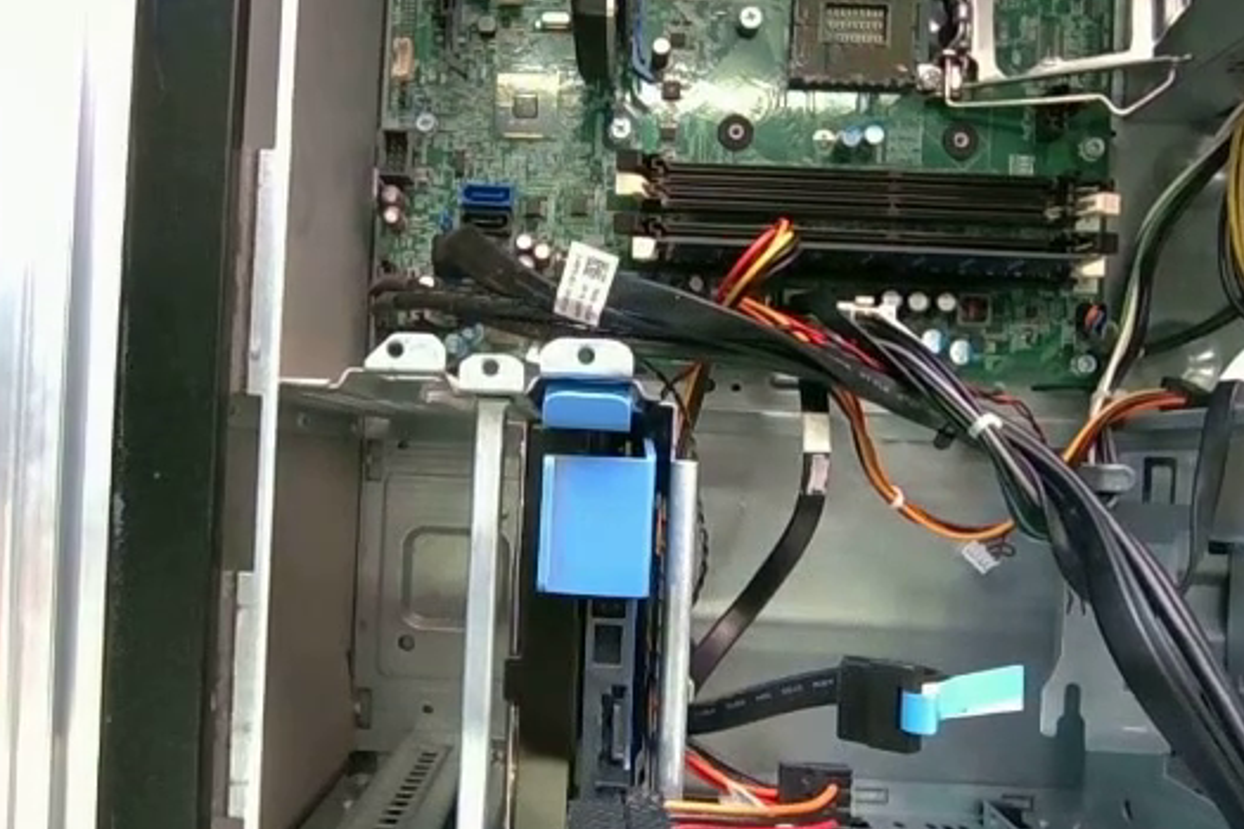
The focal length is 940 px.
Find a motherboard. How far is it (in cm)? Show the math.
Position in the image: (648, 69)
Endpoints: (382, 133), (1112, 133)
Apparent size = 1112 − 382 = 730 px
Real size ≈ 24.2 cm
Distance = focal length × real size ÷ apparent size = 940 × 24.2 ÷ 730 = 31.2 cm
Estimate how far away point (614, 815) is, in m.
0.148
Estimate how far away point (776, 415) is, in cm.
32.7
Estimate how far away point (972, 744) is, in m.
0.328
